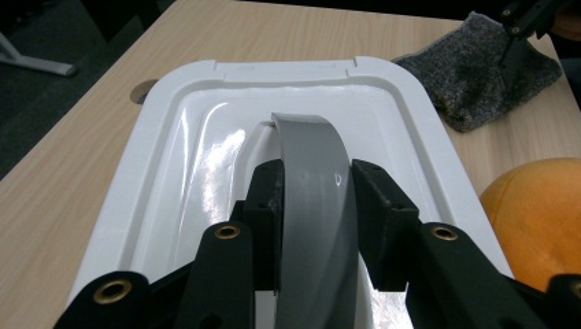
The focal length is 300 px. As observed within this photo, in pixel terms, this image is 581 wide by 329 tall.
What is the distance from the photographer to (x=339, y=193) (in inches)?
3.68

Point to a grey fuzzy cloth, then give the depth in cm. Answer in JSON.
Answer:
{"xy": [473, 76], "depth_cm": 34.1}

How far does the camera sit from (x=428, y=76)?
34.6 centimetres

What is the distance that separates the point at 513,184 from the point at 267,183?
0.190m

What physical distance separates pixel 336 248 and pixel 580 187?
0.585ft

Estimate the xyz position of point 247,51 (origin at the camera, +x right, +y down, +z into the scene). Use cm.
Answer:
(-6.1, -16.3, 42.9)

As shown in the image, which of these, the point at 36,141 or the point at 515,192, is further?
the point at 36,141

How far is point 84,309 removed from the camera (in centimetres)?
5.1

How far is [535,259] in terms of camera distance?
16.1 centimetres

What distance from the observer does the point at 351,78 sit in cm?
19.9

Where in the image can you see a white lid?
(199, 137)

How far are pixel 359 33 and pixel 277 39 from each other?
12.3 cm

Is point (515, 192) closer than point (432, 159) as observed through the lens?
No

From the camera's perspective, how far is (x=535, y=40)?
16.29 inches

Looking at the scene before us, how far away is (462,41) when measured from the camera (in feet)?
1.247

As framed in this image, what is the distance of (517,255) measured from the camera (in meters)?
0.167

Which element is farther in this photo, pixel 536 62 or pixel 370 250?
pixel 536 62

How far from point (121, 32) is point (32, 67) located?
48.3 cm

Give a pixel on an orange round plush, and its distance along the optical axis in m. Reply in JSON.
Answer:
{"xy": [541, 211], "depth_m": 0.172}

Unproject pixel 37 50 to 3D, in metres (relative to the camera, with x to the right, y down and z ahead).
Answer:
(-1.411, -0.640, 1.652)
